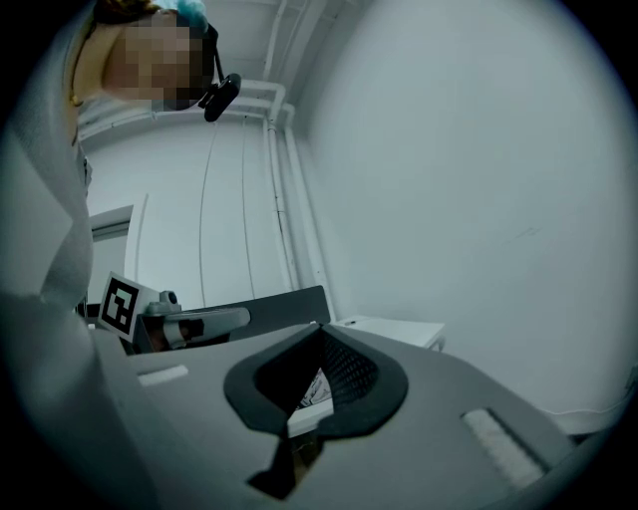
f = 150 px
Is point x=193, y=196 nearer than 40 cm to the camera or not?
no
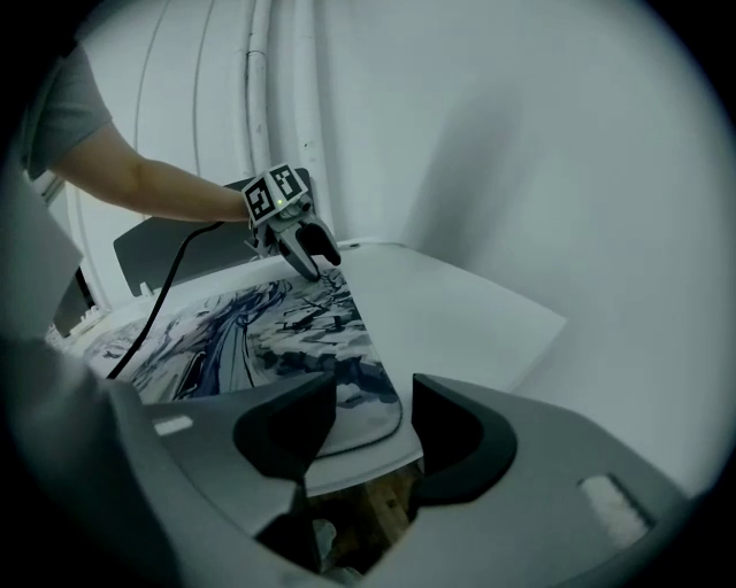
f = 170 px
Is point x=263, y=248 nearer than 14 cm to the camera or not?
no
